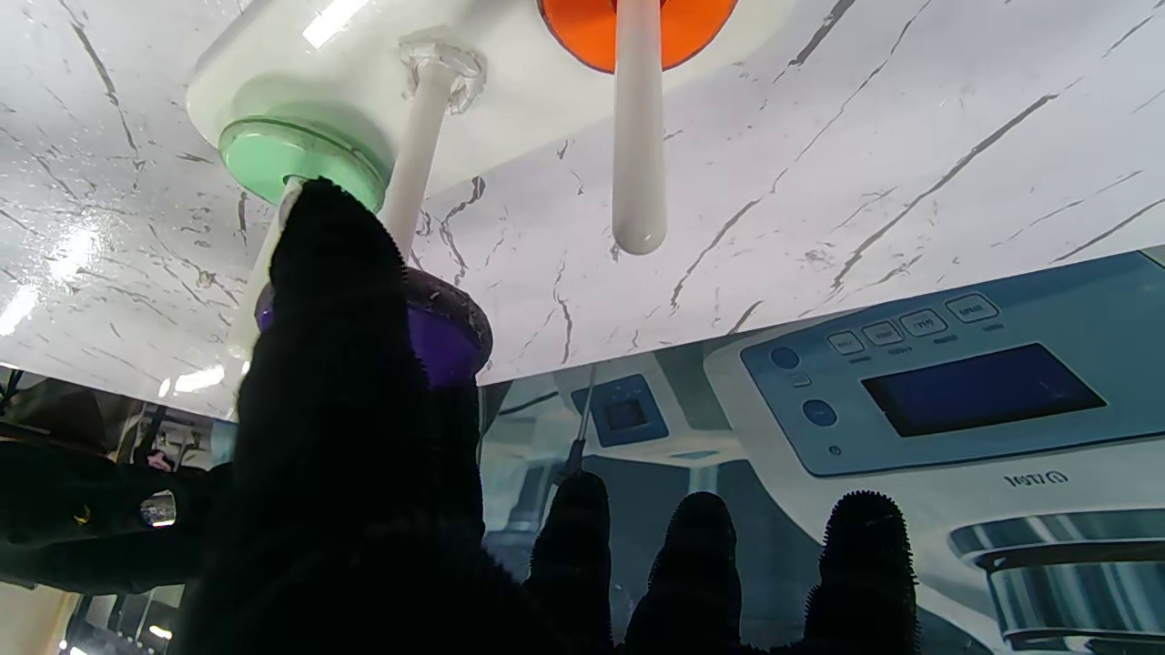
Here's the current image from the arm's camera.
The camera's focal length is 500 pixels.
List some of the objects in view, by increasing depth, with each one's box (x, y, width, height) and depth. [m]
- white peg stand: [187, 0, 607, 195]; 0.160 m
- green ring: [218, 116, 170, 97]; 0.178 m
- white machine with display: [704, 252, 461, 400]; 0.372 m
- white machine with display: [553, 343, 192, 126]; 0.564 m

